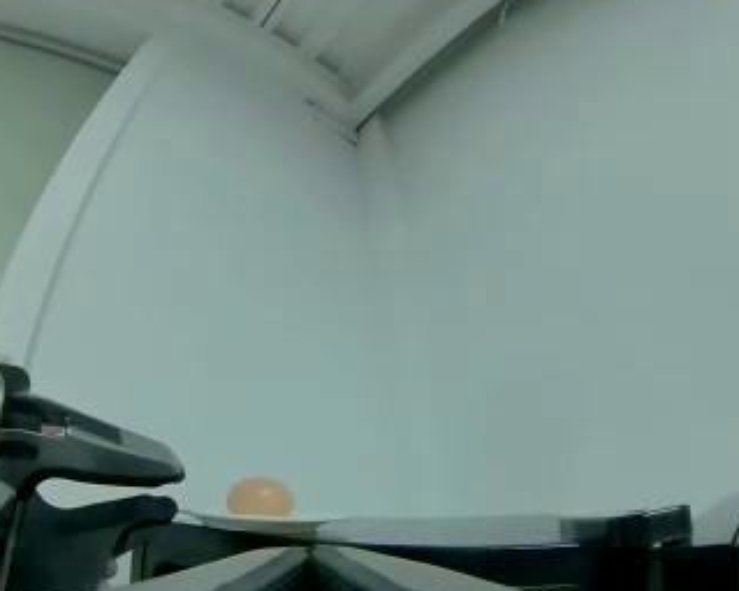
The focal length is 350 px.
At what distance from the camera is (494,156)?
1.131 meters

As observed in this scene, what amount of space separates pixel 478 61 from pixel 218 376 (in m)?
1.491

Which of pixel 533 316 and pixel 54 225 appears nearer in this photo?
pixel 54 225

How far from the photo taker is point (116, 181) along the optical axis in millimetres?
764

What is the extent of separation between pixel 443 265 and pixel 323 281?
381 millimetres

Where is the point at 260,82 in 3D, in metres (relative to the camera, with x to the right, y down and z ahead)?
(-0.433, -0.929, 1.398)

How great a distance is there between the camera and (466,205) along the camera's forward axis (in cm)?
114.6

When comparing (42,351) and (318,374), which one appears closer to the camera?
(42,351)

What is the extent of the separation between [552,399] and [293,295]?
73.1 centimetres

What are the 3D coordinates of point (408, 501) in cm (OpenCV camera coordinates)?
(12.3, 56.3, 86.2)

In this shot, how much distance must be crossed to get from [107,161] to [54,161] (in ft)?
1.072

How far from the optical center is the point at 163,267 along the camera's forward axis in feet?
2.487

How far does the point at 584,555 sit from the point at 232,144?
1291mm

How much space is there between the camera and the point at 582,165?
0.899 metres

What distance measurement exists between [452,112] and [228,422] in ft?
4.399

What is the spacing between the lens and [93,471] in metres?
0.132

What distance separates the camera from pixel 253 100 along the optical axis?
1.299 m

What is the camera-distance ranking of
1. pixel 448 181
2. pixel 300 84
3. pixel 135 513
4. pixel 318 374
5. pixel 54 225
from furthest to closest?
pixel 300 84
pixel 448 181
pixel 318 374
pixel 54 225
pixel 135 513

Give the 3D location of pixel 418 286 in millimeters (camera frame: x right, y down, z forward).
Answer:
(158, -32, 1155)

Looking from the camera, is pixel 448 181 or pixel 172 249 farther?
pixel 448 181

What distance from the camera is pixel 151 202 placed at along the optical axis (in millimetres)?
811

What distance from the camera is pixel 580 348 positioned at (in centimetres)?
76.1

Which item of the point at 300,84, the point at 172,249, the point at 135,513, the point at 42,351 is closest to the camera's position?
the point at 135,513
